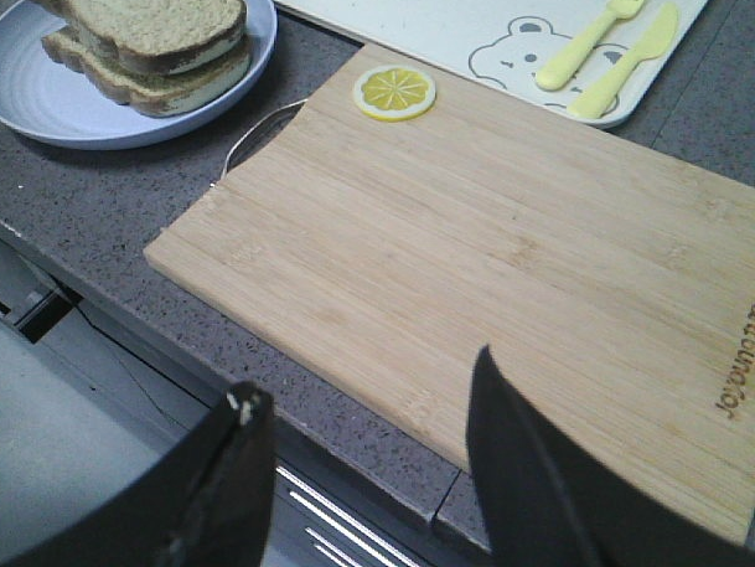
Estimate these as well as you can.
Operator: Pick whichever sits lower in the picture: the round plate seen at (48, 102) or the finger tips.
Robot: The finger tips.
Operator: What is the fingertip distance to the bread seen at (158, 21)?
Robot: About 0.39 metres.
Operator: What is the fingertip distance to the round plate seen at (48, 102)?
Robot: About 0.44 metres.
